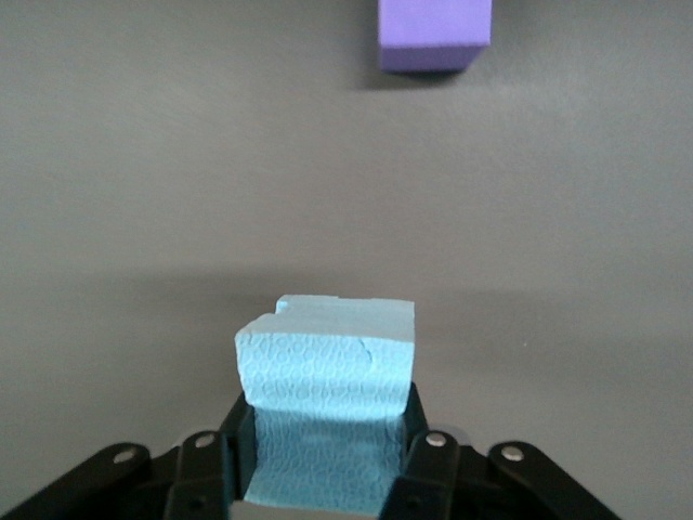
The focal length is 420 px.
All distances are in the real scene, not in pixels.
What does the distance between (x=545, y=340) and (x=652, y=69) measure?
20.7 centimetres

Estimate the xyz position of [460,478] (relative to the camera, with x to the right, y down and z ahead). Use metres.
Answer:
(0.028, 0.055, 0.105)

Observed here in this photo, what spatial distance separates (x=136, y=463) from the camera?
10.6 cm

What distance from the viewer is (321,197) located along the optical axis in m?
0.316

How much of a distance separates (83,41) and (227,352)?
0.844 feet

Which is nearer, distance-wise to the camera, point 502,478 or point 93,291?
point 502,478

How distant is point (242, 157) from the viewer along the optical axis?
31.4 centimetres

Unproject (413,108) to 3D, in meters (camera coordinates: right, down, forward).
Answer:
(0.046, -0.110, 0.301)

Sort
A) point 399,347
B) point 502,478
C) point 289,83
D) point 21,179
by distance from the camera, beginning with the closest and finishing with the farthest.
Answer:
1. point 502,478
2. point 399,347
3. point 289,83
4. point 21,179

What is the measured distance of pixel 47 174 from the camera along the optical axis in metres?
0.324

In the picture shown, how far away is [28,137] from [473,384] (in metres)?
0.399

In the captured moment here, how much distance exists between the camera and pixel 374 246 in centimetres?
32.1

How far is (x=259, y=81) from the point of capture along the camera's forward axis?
30.3 centimetres

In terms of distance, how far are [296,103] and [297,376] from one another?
0.233m

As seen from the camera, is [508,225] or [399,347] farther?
[508,225]

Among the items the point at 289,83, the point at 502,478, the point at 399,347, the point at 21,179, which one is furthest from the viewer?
the point at 21,179

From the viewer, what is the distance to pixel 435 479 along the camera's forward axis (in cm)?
9.5

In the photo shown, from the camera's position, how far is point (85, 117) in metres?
0.314

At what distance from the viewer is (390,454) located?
0.129m

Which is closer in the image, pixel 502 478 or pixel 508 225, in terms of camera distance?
pixel 502 478

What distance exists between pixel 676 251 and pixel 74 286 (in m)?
0.472

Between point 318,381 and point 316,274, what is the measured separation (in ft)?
0.665

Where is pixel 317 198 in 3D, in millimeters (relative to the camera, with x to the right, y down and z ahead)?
(-24, -47, 316)
